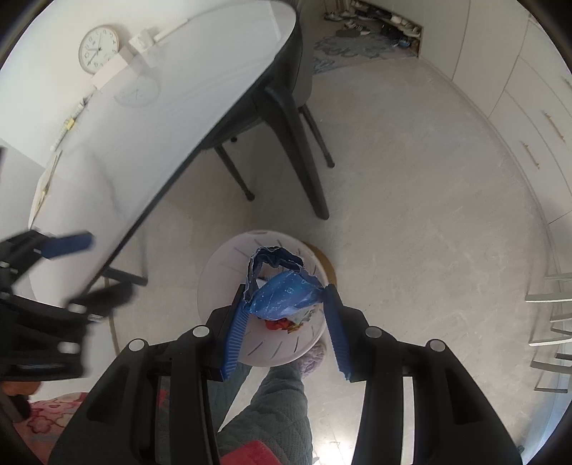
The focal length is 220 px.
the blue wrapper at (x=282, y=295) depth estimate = 0.112 metres
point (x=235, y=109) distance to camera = 0.229 metres
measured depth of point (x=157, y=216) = 1.156 metres
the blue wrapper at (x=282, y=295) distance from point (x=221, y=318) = 0.036 metres
